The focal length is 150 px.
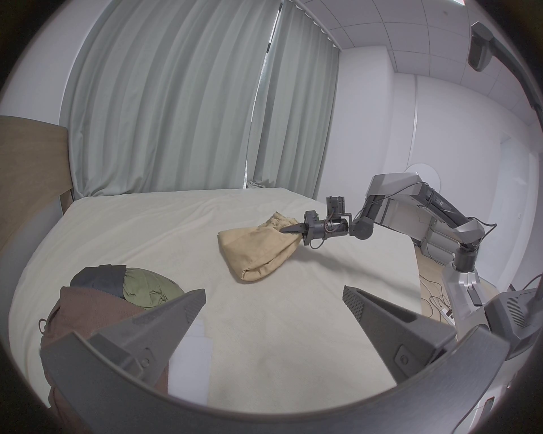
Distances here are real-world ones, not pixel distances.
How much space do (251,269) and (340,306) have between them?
24.0 cm

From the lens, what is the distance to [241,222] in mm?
670

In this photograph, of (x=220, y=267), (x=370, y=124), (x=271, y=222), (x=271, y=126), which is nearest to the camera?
(x=220, y=267)

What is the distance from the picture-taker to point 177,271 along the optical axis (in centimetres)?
32.1

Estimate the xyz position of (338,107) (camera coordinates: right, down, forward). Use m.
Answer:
(1.022, -1.670, 1.778)

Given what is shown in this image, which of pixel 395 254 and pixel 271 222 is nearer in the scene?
pixel 271 222

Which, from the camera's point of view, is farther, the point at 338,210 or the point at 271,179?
the point at 271,179

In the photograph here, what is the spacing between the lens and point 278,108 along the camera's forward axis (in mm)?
1281

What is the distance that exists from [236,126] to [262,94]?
42.9cm

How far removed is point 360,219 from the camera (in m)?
0.381

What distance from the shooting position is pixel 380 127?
5.024ft

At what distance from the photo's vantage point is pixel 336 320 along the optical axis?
0.269 m

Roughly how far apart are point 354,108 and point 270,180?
1.697m

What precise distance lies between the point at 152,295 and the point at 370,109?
106.10 inches

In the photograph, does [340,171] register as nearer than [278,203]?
No

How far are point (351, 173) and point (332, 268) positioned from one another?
1.932 m

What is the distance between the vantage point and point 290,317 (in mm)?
272

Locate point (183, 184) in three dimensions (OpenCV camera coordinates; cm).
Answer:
(-70.1, -26.5, 104.8)

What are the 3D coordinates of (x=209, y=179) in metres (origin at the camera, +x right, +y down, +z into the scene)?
(-0.534, -0.329, 1.191)

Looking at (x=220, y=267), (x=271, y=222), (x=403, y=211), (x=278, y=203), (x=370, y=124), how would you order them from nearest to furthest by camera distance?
(x=220, y=267) < (x=271, y=222) < (x=278, y=203) < (x=370, y=124) < (x=403, y=211)

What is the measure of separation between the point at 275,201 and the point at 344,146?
1.580 metres

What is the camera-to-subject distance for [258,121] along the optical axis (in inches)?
48.69

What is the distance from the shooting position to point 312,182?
6.972 feet
